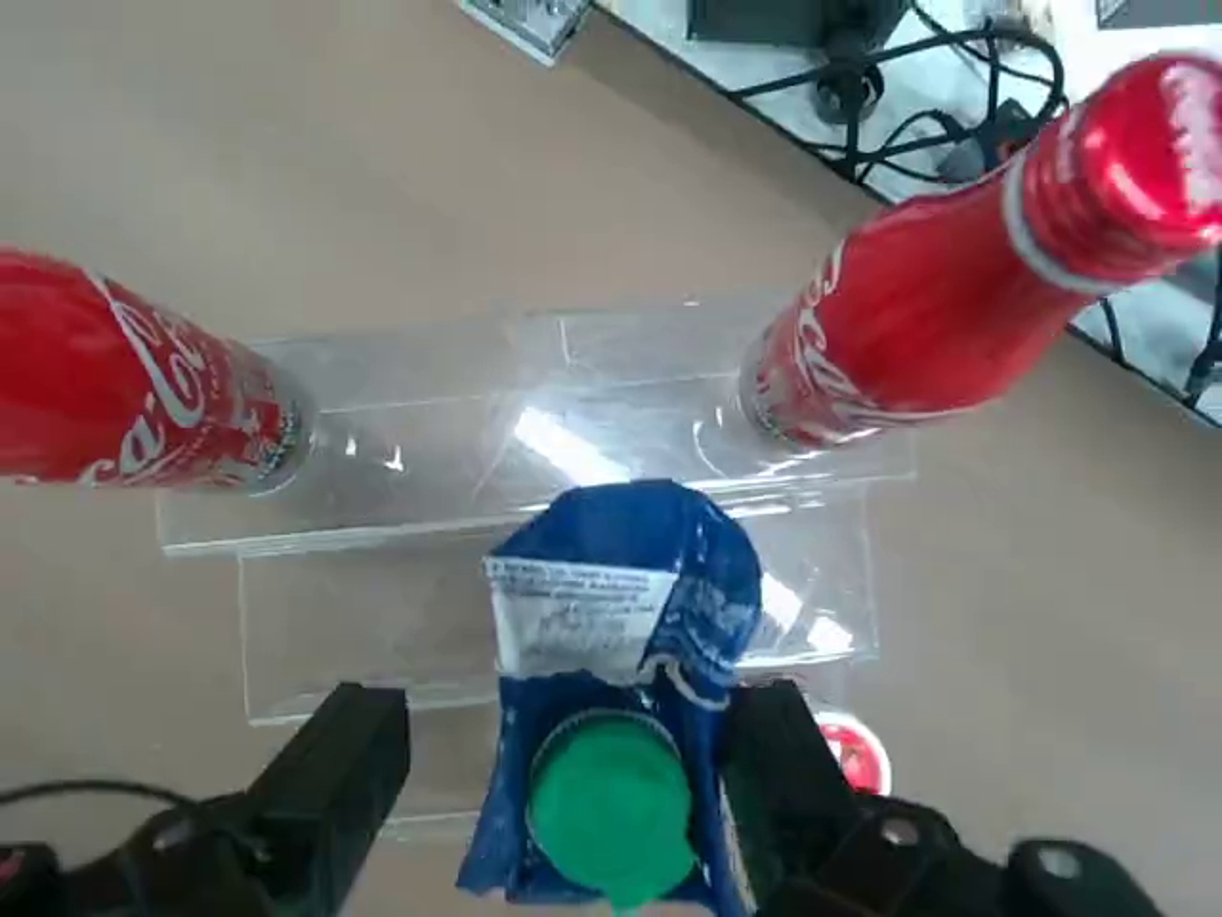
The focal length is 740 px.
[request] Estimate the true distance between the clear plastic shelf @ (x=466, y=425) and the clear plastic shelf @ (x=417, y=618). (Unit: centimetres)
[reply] Approx. 18.3 centimetres
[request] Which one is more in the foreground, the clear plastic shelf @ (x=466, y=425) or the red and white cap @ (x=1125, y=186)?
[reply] The red and white cap
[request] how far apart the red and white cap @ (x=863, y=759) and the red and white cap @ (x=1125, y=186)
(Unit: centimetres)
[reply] Approx. 26.8 centimetres
